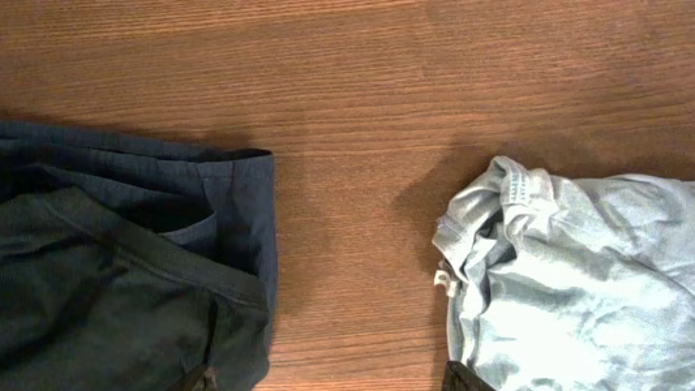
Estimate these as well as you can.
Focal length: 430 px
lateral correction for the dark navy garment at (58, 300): 17.9 cm to the left
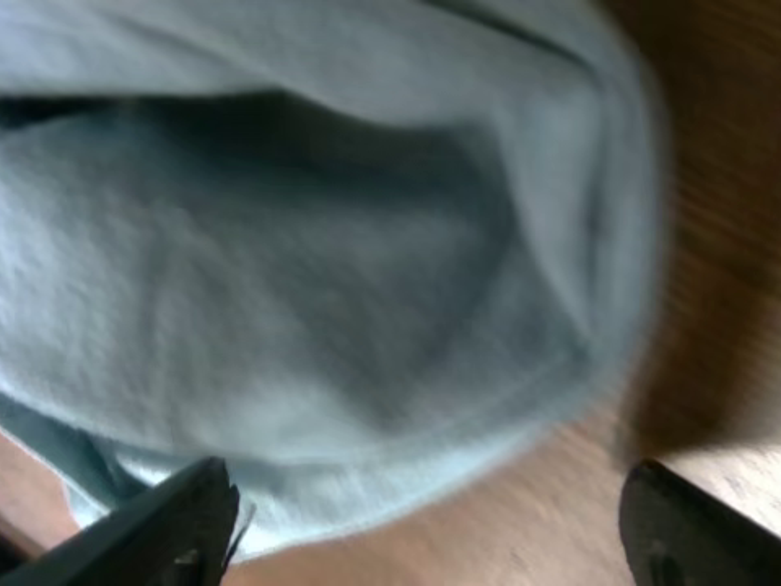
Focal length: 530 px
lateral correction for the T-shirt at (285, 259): 2.5 cm to the left
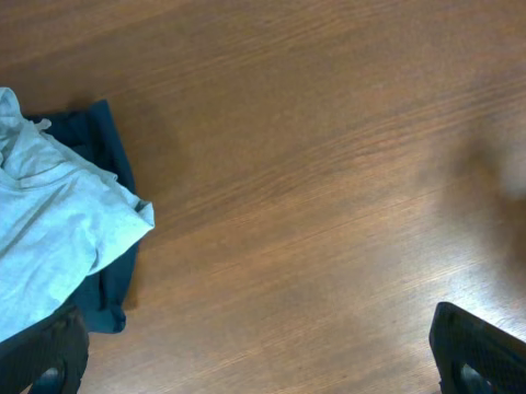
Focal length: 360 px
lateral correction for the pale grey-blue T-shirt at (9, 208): 24.2 cm to the left
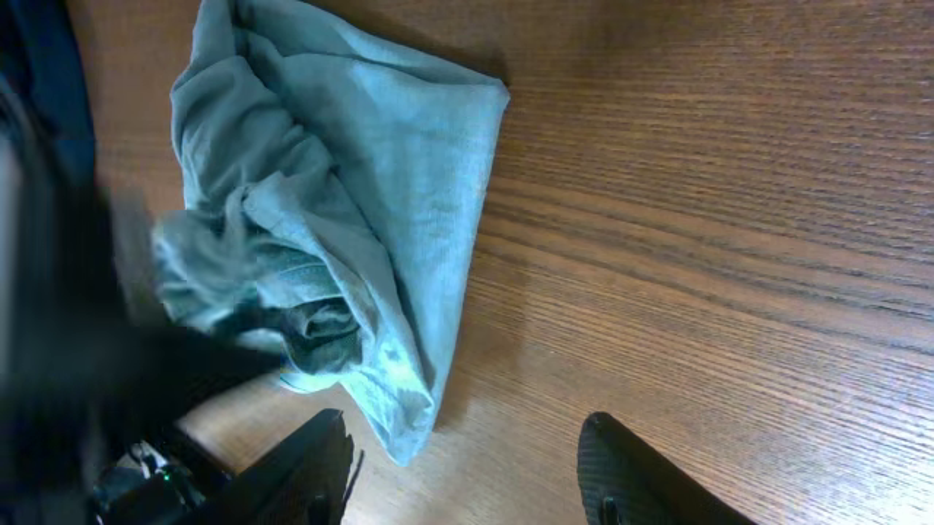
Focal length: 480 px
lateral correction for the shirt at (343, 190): 5.9 cm to the left
